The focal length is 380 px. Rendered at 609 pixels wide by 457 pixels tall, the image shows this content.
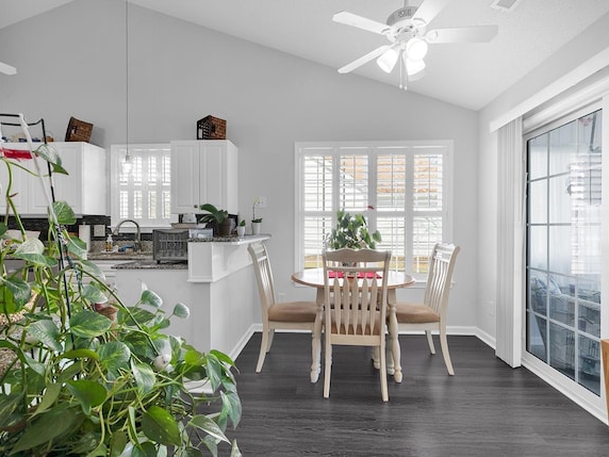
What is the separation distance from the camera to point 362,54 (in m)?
3.74

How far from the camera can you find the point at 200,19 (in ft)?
13.7

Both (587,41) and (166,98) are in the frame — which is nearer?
(587,41)

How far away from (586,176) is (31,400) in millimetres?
3188

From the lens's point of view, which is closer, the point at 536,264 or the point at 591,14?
the point at 591,14

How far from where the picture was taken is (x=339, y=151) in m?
4.28

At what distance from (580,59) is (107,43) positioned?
4.69 meters

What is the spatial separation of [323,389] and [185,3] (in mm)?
3935

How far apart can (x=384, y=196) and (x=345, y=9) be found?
76.0 inches

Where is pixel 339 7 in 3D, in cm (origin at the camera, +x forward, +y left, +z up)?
(310, -28, 179)

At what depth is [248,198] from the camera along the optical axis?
4.36m

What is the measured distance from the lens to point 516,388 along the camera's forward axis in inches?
112

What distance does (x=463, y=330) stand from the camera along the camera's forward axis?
4.20 m

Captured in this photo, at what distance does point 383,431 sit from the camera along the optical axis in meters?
2.27

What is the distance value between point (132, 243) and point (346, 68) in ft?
10.5

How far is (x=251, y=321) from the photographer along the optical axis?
437 cm

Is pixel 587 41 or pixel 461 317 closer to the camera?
pixel 587 41

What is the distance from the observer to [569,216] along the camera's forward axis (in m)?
2.79

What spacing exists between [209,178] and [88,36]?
2.36m

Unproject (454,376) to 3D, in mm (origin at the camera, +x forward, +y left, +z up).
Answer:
(3057, -1197, -1183)

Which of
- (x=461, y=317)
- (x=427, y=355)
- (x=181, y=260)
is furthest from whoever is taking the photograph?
(x=461, y=317)

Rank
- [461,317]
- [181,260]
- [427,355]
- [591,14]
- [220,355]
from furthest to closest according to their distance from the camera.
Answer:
[461,317]
[427,355]
[181,260]
[591,14]
[220,355]

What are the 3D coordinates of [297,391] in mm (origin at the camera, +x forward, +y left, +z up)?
(2793, 51, -1190)
